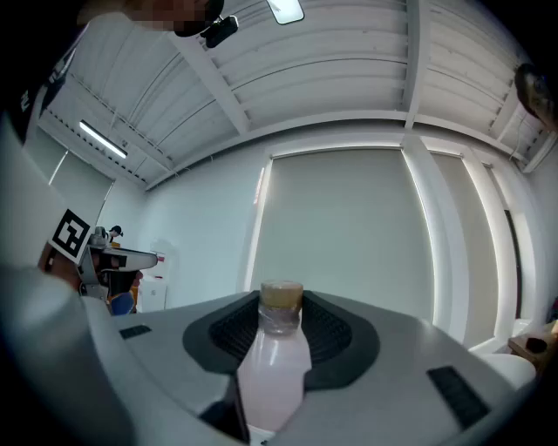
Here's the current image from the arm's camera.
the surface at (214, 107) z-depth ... 118.9 cm
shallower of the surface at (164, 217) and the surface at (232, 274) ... the surface at (232, 274)
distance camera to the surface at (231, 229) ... 118.7 cm
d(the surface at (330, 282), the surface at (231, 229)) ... 96.1 cm
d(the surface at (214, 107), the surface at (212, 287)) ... 199.5 cm
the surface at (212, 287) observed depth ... 104.7 cm
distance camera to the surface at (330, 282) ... 89.4 cm
